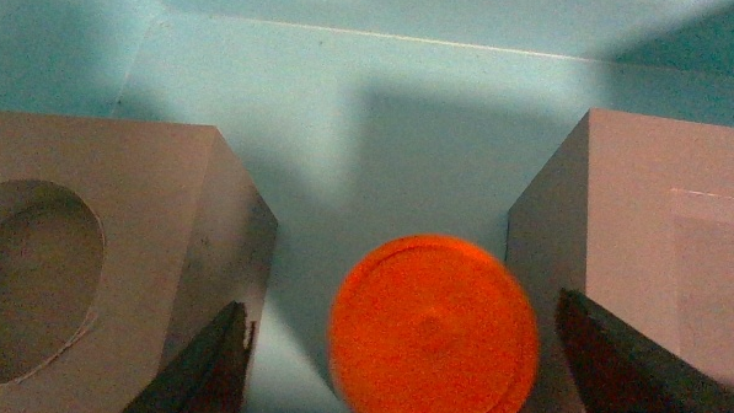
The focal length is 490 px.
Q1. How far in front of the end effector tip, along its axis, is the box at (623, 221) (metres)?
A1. 0.021 metres

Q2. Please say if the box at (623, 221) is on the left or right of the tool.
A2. right

